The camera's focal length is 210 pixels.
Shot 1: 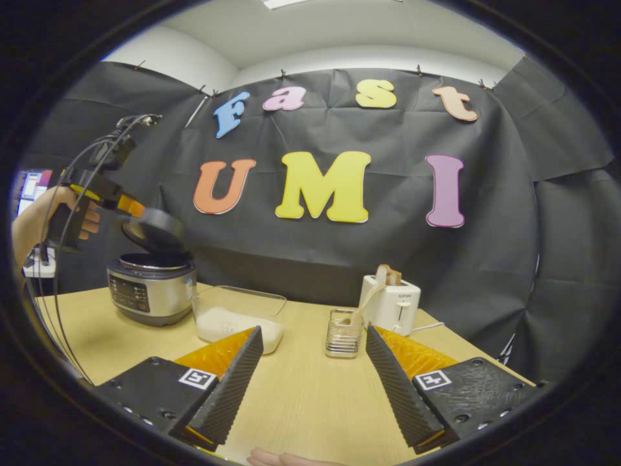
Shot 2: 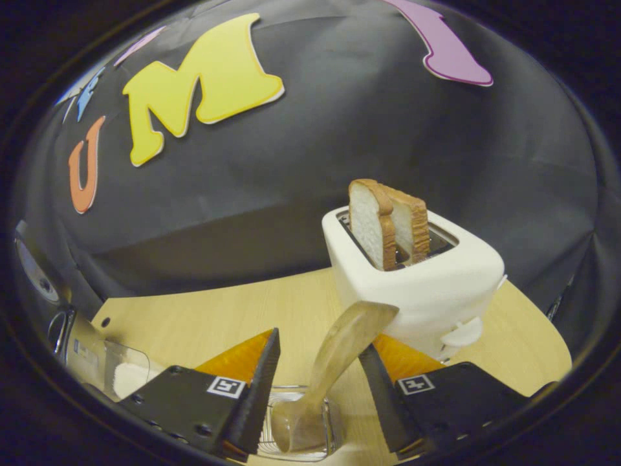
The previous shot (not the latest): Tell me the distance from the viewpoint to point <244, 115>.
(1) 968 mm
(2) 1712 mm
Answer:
(1)
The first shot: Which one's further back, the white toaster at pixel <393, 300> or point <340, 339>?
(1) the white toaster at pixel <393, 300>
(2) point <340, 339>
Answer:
(1)
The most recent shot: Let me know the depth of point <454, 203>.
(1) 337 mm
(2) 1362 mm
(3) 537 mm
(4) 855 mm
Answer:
(1)
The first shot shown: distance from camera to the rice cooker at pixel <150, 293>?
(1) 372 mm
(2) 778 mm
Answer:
(1)
